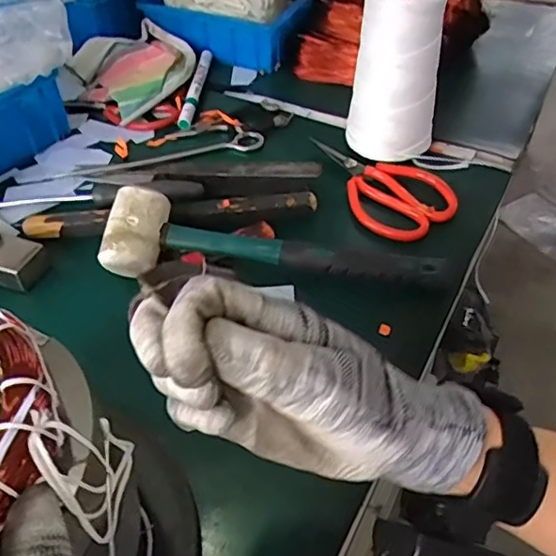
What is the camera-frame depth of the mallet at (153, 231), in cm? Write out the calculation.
Edge pixels: (97, 251), (449, 265)
Physical span across the view ≈ 29.2 cm
Apparent span = √((449 - 97)² + (265 - 251)²) = 352 px
Focal length ≈ 590 px
Depth = focal length · physical span / apparent span = 590 · 29.2 / 352 = 48.9 cm
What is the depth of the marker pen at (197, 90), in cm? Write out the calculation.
Edge pixels: (208, 50), (182, 129)
Physical span across the view ≈ 9.7 cm
Apparent span = √((208 - 182)² + (129 - 50)²) = 83 px
Depth = focal length · physical span / apparent span = 590 · 9.7 / 83 = 69.0 cm
